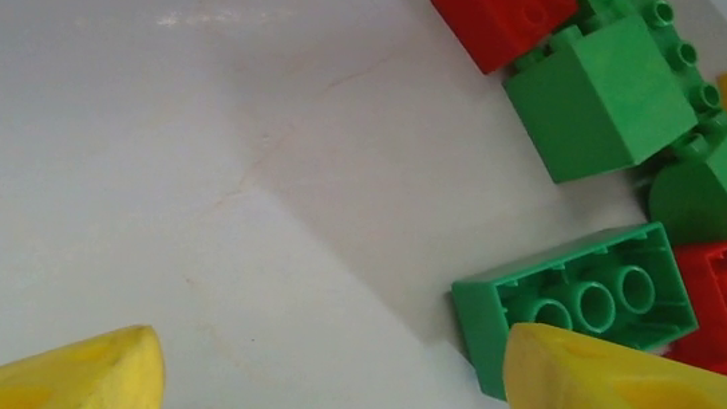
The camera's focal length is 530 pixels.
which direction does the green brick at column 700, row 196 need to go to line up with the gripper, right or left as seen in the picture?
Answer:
Left.
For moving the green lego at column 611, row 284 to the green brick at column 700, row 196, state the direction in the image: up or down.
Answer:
Up.
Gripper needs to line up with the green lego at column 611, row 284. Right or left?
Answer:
Right.
